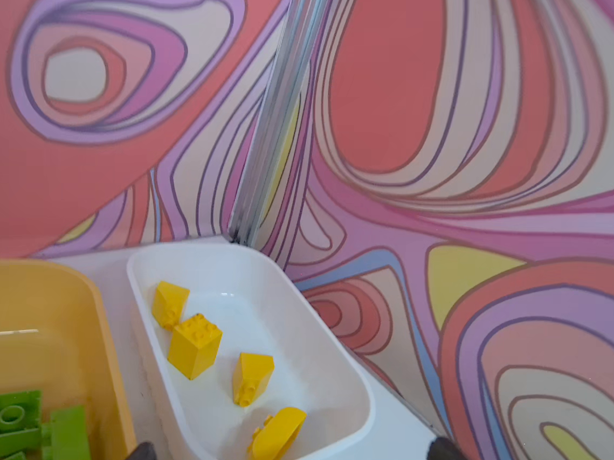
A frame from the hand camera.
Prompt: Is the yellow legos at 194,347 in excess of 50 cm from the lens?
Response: No.

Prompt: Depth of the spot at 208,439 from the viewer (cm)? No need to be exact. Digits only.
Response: 27

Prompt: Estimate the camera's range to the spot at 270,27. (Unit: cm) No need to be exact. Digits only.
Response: 51

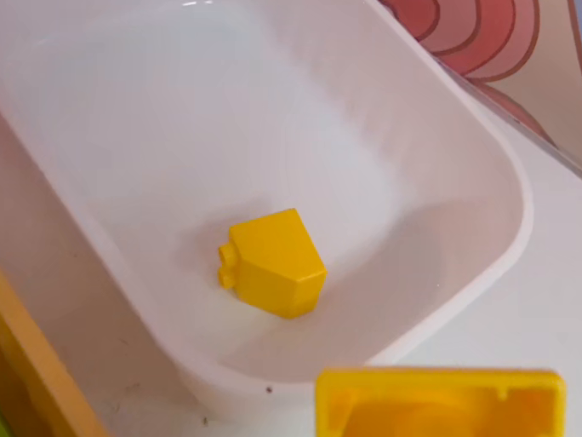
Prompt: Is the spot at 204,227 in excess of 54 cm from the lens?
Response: No.

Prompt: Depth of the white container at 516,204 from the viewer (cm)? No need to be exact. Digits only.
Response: 23

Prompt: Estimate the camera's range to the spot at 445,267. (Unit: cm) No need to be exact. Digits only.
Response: 28

